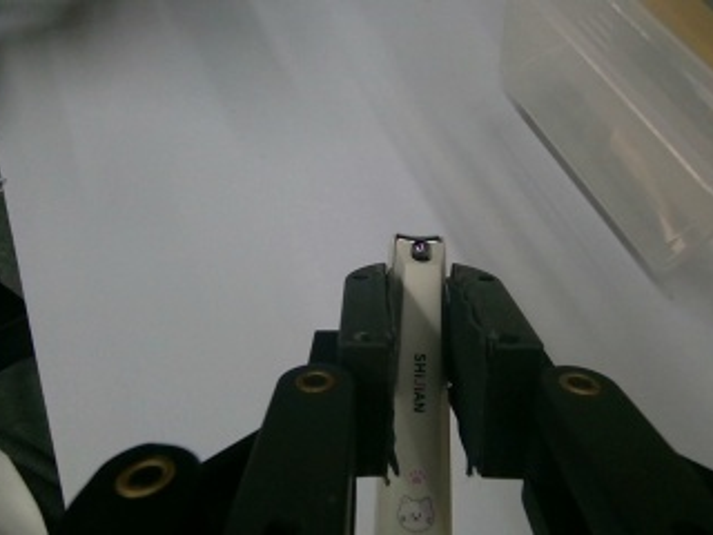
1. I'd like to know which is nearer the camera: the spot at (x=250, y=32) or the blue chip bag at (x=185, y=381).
No blue chip bag in view, so I can't say.
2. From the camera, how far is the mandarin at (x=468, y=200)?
I don't see the mandarin anywhere in the frame.
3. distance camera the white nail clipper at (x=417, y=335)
Roughly 8.9 cm from the viewpoint.
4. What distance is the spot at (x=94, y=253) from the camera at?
The spot at (x=94, y=253) sits about 23.6 cm away.
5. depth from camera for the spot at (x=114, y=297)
I'd say 22.7 cm.
